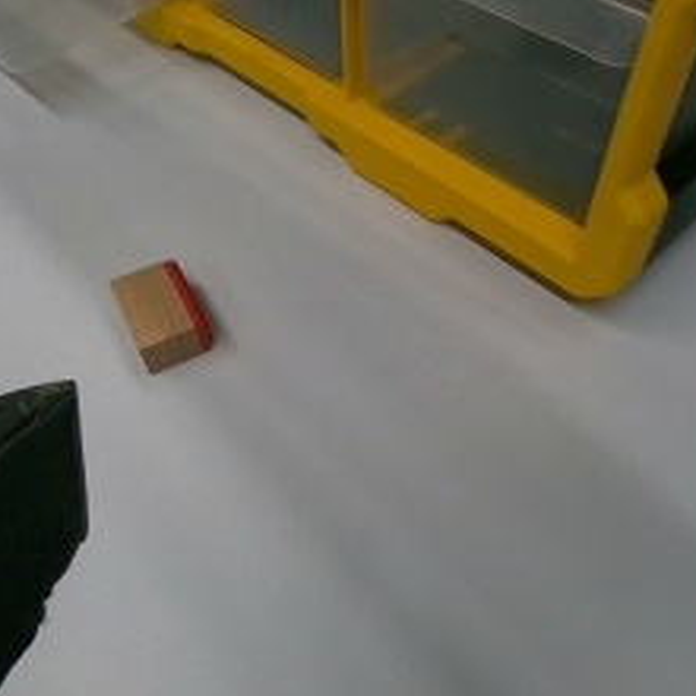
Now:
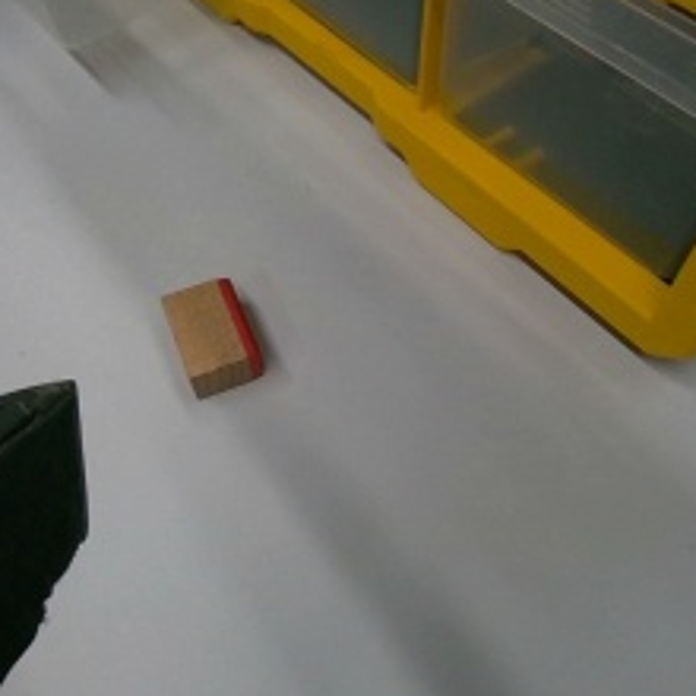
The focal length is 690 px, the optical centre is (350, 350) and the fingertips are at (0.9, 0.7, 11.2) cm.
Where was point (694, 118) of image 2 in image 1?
[579, 53]
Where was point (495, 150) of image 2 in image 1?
[422, 129]
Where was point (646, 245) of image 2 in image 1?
[563, 195]
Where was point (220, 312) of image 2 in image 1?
[168, 290]
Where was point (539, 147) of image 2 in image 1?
[463, 124]
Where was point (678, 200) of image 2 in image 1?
[584, 149]
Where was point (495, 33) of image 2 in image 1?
[412, 31]
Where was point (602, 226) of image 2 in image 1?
[522, 184]
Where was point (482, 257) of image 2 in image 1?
[418, 231]
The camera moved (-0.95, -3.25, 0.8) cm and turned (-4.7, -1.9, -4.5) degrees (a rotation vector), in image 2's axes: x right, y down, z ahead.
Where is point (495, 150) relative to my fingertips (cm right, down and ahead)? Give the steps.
In image 1: (422, 129)
Lens distortion: small
Corrected for the turn = (422, 129) rotated by (4.7, 1.9, 4.5) degrees = (468, 71)
Disparity in y = 71 − 150 = -79 px
Pixels from centre = 71 − 350 = -279 px
Depth = (focal length × move down − pixels from centre × move ahead) / disparity = (690 × (-3.25) − (-279) × 0.8) / (-79) = (-2242.5 − (-223.2)) / (-79) = -2019.3 / (-79) = 25.6 cm
Right of the camera = (x − centre x) × depth / focal length = (495 − 350) × 25.6 / 690 = 5.4 cm
Down from the camera = (y − centre y) × depth / focal length = (150 − 350) × 25.6 / 690 = -7.4 cm
From the fingertips = (right, down, depth) − fingertips = (5.4, -7.4, 25.6) − (0.9, 0.7, 11.2) = (4.5, -8.1, 14.4) cm
Between the fingers? no
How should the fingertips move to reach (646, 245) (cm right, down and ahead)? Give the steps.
In image 1: (563, 195)
Lens distortion: small
Corrected for the turn = (563, 195) rotated by (4.7, 1.9, 4.5) degrees = (607, 151)
Disparity in y = 151 − 245 = -94 px
Pixels from centre = 151 − 350 = -199 px
Depth = (focal length × move down − pixels from centre × move ahead) / disparity = (690 × (-3.25) − (-199) × 0.8) / (-94) = (-2242.5 − (-159.2)) / (-94) = -2083.3 / (-94) = 22.2 cm
Right of the camera = (x − centre x) × depth / focal length = (646 − 350) × 22.2 / 690 = 9.5 cm
Down from the camera = (y − centre y) × depth / focal length = (245 − 350) × 22.2 / 690 = -3.4 cm
From the fingertips = (right, down, depth) − fingertips = (9.5, -3.4, 22.2) − (0.9, 0.7, 11.2) = (8.6, -4.1, 11.0) cm
Between the fingers? no
